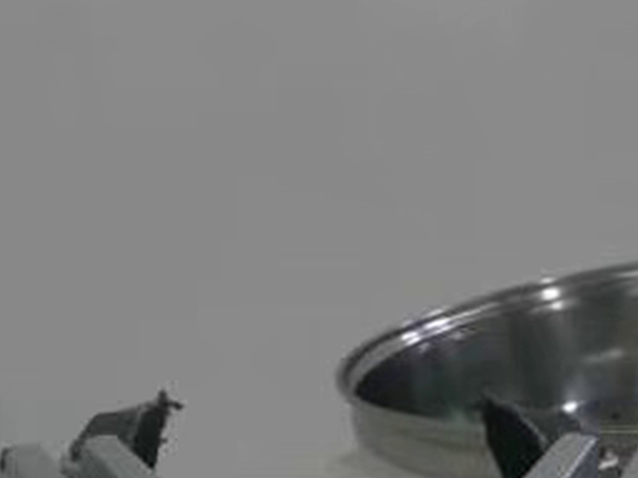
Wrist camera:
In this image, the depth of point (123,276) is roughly 24 inches.
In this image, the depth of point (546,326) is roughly 17 inches.
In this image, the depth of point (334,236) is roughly 26 inches.
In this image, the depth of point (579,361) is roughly 17 inches.
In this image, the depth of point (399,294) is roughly 26 inches.
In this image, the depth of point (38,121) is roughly 23 inches.
